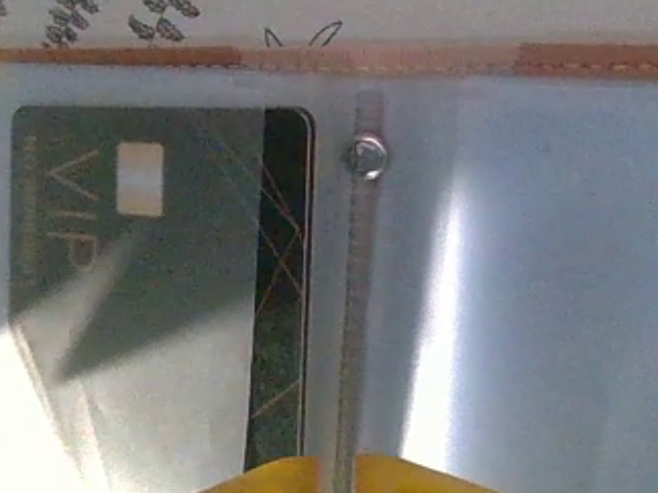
Tell me how far into the scene the surface at (406, 434) sits, measured from the camera. Answer in metres. Digits only. 0.116
Can you estimate how far the surface at (406, 434) is from the surface at (587, 198)? Answer in metres. Digits only. 0.042
The surface at (117, 302) is how far from the camera? Answer in metres. Digits only. 0.133
Which is farther from the spot the photo was taken from, the surface at (390, 72) or the surface at (125, 471)? surface at (125, 471)
Which one's nearer, the surface at (599, 102) or the surface at (157, 13)? surface at (599, 102)
